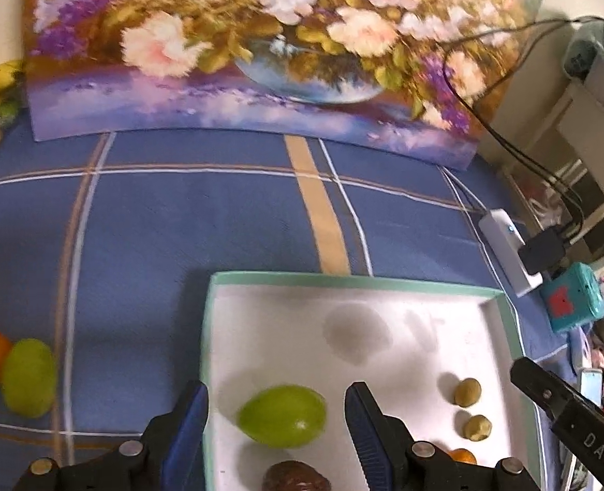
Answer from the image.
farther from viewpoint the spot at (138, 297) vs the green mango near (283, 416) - The spot at (138, 297)
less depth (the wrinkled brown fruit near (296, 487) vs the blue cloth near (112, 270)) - The wrinkled brown fruit
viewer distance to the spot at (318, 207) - 28.8 centimetres
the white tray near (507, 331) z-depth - 26.9 centimetres
